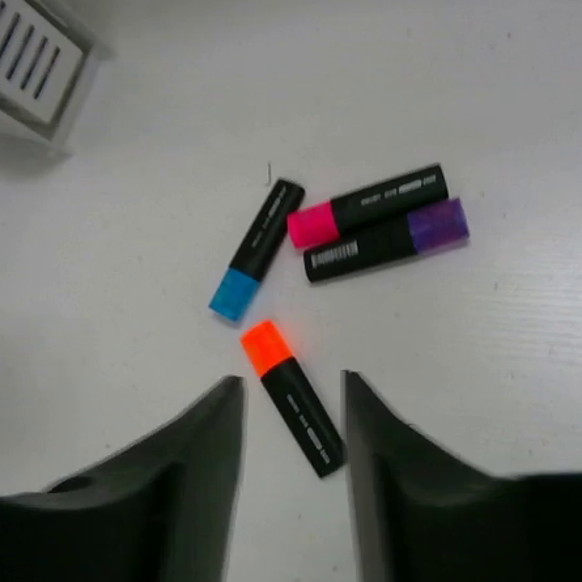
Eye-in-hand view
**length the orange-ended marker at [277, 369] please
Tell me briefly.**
It's 10.5 centimetres long.

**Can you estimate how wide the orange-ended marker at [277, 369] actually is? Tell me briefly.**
My estimate is 2.5 centimetres.

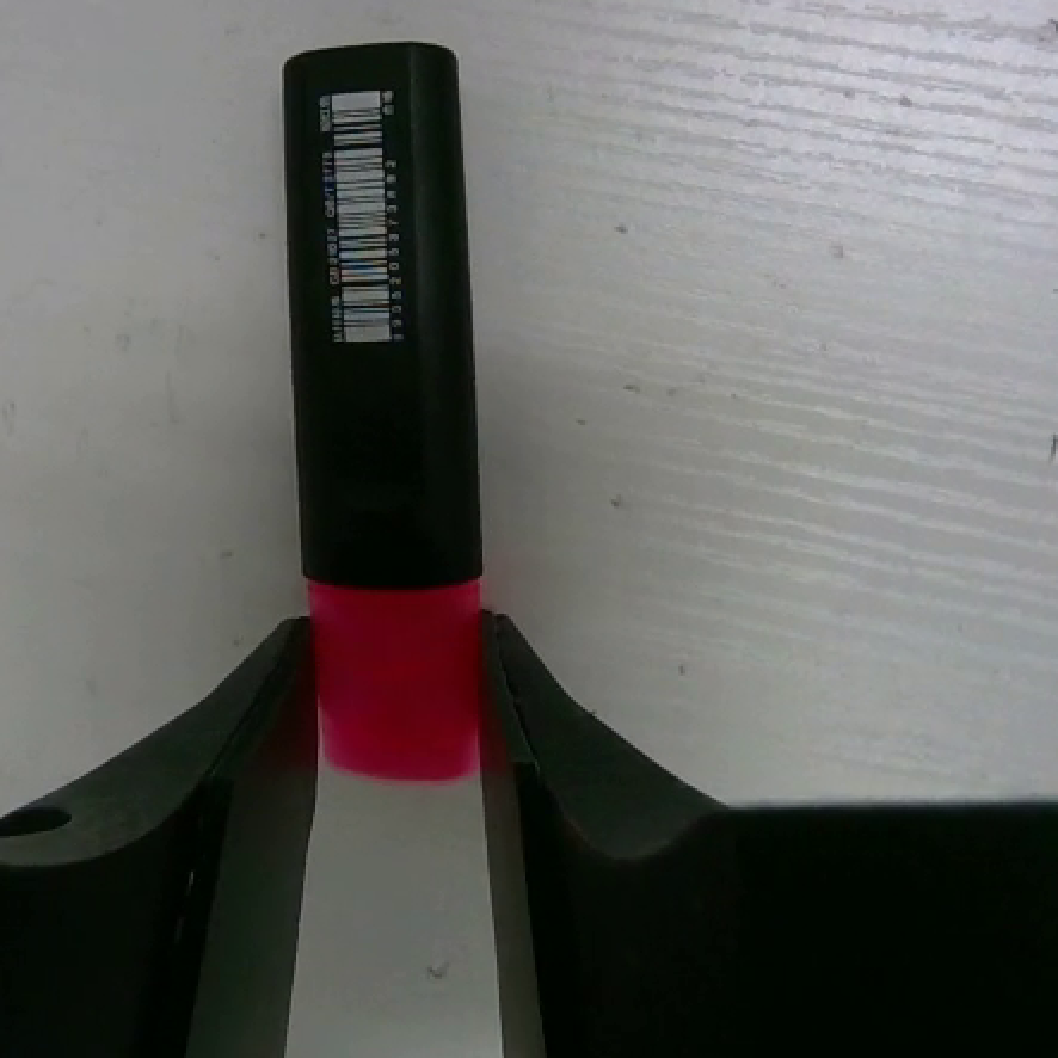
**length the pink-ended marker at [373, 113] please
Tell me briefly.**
It's 10.2 centimetres long.

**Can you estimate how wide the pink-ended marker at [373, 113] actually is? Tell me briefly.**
My estimate is 2.5 centimetres.

